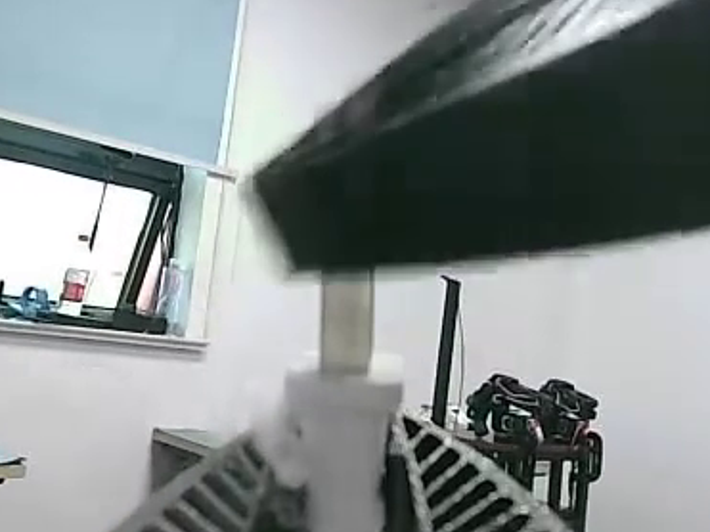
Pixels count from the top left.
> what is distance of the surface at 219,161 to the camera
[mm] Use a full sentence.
Relative to the camera, the surface at 219,161 sits at a depth of 1988 mm.
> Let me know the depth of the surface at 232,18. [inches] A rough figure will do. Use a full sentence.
The surface at 232,18 lies at roughly 80 in from the camera.
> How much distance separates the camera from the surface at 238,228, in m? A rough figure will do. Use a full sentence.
The range from the camera to the surface at 238,228 is 2.08 m.
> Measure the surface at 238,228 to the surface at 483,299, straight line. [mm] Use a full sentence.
The distance of the surface at 238,228 from the surface at 483,299 is about 768 mm.
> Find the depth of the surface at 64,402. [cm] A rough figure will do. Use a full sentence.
From where the picture was taken, the surface at 64,402 is about 180 cm away.
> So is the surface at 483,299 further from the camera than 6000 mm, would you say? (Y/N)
N.
